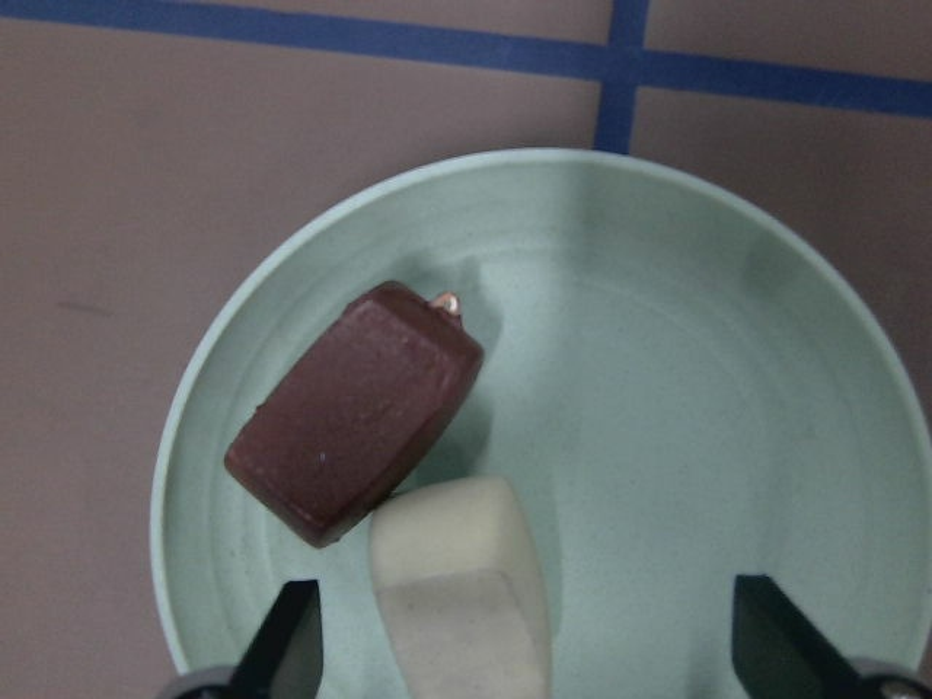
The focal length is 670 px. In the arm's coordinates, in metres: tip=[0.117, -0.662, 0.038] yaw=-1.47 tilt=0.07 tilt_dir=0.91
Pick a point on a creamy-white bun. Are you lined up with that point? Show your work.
Creamy-white bun: at (459, 581)
Where the gripper would land: (522, 593)
Gap right in the picture ≈ -0.014 m
Gap up in the picture ≈ 0.009 m
Picture right, in the arm's axes = (cos(yaw), sin(yaw)) = (cos(-1.47), sin(-1.47)) = (0.101, -0.995)
Picture up, in the arm's axes = (-sin(yaw), cos(yaw)) = (0.995, 0.101)
Move = gap right × picture right + gap up × picture up = -0.014 × (0.101, -0.995) + 0.009 × (0.995, 0.101) = (0.008, 0.015) m
Target = tip + move = (0.117, -0.662) + (0.008, 0.015) = (0.125, -0.647) m
Distance to move = √(0.008² + 0.015²) = 0.017 m
Lined up (within 0.02 m)? 0.017 < 0.02, so yes
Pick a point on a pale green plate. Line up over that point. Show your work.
Pale green plate: at (683, 334)
Where the gripper would land: (522, 593)
Gap right in the picture ≈ 0.045 m
Gap up in the picture ≈ 0.061 m
Picture right, in the arm's axes = (cos(yaw), sin(yaw)) = (cos(-1.47), sin(-1.47)) = (0.101, -0.995)
Picture up, in the arm's axes = (-sin(yaw), cos(yaw)) = (0.995, 0.101)
Move = gap right × picture right + gap up × picture up = 0.045 × (0.101, -0.995) + 0.061 × (0.995, 0.101) = (0.065, -0.039) m
Target = tip + move = (0.117, -0.662) + (0.065, -0.039) = (0.182, -0.701) m
Distance to move = √(0.065² + (-0.039)²) = 0.076 m
Lined up to begin with (within 0.02 m)? 0.076 ≥ 0.02, so no
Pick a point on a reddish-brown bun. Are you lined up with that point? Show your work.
Reddish-brown bun: at (357, 415)
Where the gripper would land: (522, 593)
Gap right in the picture ≈ -0.037 m
Gap up in the picture ≈ 0.044 m
Picture right, in the arm's axes = (cos(yaw), sin(yaw)) = (cos(-1.47), sin(-1.47)) = (0.101, -0.995)
Picture up, in the arm's axes = (-sin(yaw), cos(yaw)) = (0.995, 0.101)
Move = gap right × picture right + gap up × picture up = -0.037 × (0.101, -0.995) + 0.044 × (0.995, 0.101) = (0.040, 0.041) m
Target = tip + move = (0.117, -0.662) + (0.040, 0.041) = (0.157, -0.621) m
Distance to move = √(0.040² + 0.041²) = 0.057 m
Lined up (within 0.02 m)? 0.057 ≥ 0.02, so no
